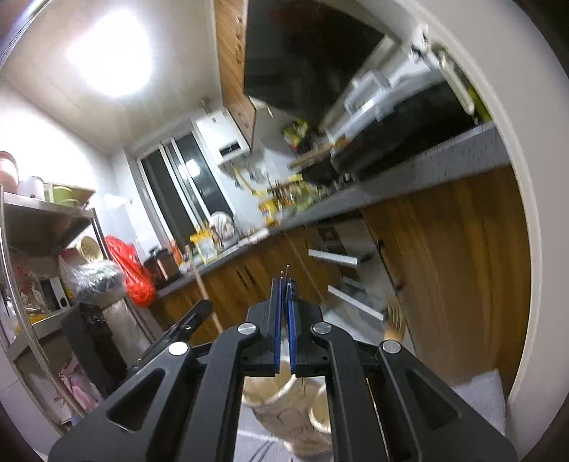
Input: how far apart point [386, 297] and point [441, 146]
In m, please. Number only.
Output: 0.52
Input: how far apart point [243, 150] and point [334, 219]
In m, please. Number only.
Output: 1.53
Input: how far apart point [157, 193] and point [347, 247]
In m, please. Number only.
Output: 2.13
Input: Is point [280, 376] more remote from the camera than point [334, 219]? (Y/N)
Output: N
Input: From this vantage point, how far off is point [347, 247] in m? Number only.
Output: 0.70
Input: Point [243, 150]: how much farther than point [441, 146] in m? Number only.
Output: 1.76
